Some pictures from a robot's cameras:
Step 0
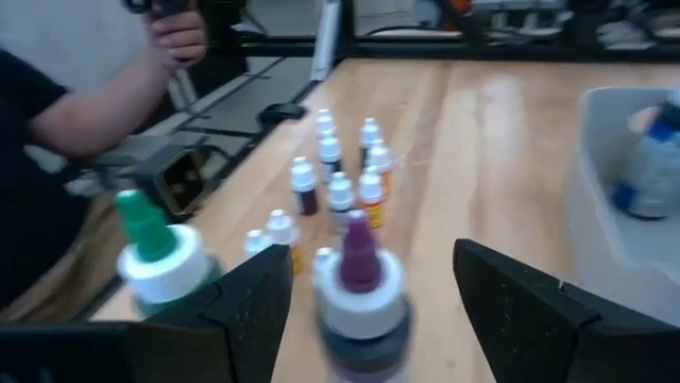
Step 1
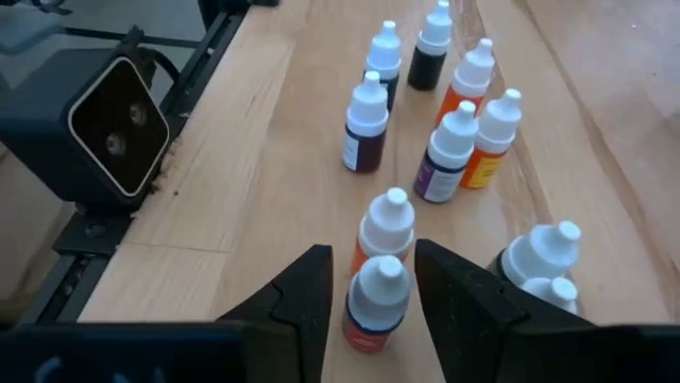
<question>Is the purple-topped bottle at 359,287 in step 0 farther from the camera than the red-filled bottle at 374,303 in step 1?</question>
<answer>Yep</answer>
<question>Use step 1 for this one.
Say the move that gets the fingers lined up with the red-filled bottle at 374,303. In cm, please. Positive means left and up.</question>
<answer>0.1, -0.6</answer>
